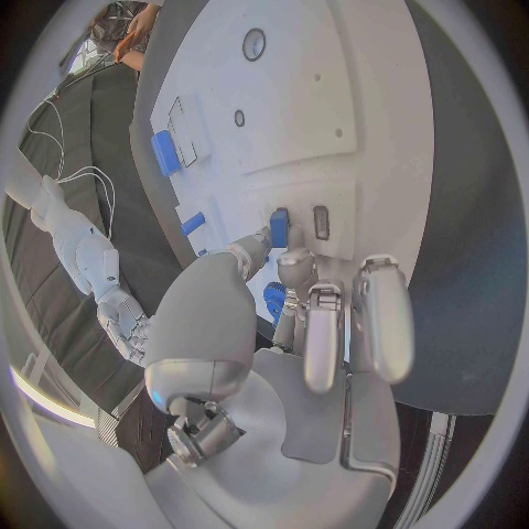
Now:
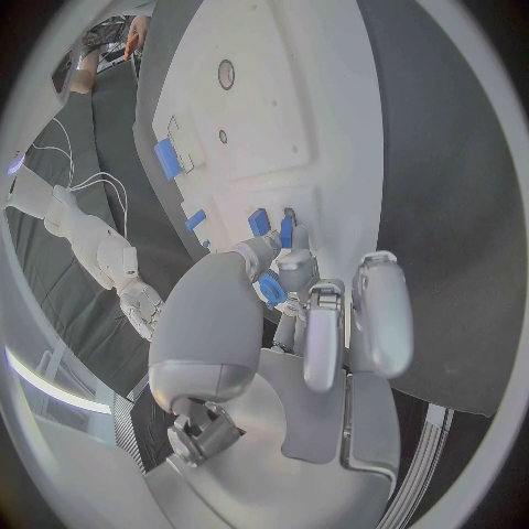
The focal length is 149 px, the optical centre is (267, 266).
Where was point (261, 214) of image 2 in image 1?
[283, 215]
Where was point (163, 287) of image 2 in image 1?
[150, 298]
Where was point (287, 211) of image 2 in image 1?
[317, 209]
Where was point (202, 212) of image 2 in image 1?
[200, 215]
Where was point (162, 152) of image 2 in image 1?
[159, 145]
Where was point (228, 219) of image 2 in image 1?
[232, 224]
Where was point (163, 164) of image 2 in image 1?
[159, 158]
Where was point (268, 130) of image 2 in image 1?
[305, 108]
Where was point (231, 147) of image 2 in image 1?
[249, 130]
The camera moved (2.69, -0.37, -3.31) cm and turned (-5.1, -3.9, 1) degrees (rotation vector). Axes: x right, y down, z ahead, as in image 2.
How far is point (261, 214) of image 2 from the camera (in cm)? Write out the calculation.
Match in image 1: (283, 215)
Lens distortion: too large to triangulate
Estimated depth ≈ 15.1 cm
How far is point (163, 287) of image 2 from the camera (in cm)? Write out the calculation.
Match in image 1: (150, 298)
Lens distortion: too large to triangulate
Estimated depth ≈ 103.7 cm
